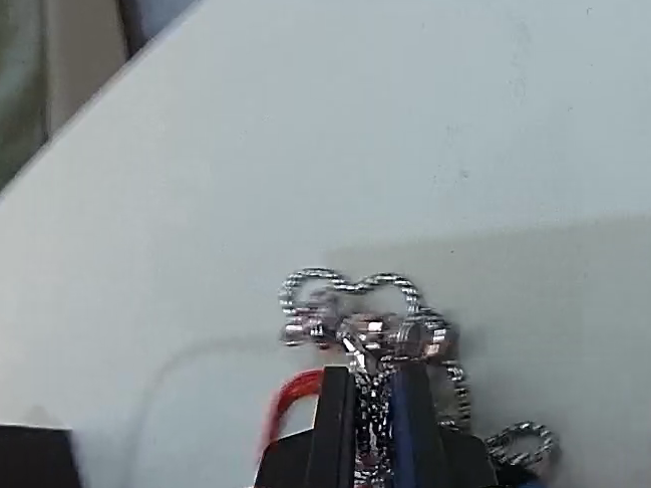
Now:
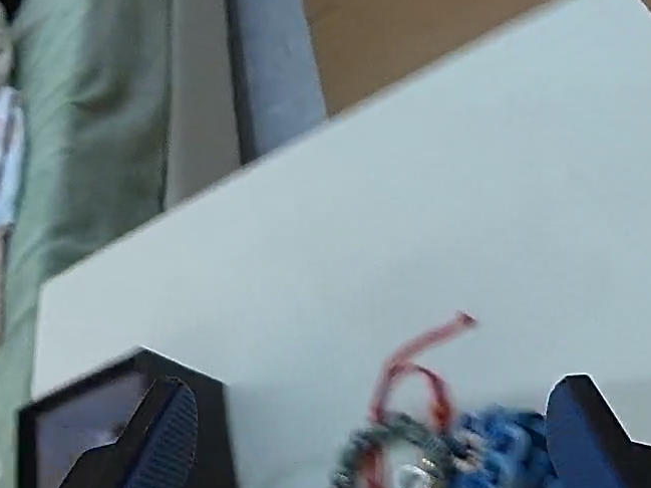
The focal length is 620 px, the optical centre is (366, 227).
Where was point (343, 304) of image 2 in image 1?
[191, 301]
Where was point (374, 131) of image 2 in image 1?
[212, 35]
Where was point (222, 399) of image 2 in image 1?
[68, 451]
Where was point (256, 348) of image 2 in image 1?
[96, 379]
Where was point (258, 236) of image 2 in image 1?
[83, 215]
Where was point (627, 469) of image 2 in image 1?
on the gripper
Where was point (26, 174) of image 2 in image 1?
out of view
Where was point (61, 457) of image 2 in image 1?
out of view
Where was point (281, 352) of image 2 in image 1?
[125, 383]
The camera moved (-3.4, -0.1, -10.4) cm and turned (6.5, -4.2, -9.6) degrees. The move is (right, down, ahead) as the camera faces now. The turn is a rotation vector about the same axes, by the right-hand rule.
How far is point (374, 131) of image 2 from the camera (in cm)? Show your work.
Match in image 1: (212, 35)
Lens distortion: too large to triangulate
Estimated depth ≈ 32.5 cm
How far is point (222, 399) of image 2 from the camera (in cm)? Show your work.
Match in image 1: (68, 451)
Lens distortion: too large to triangulate
Estimated depth ≈ 29.1 cm
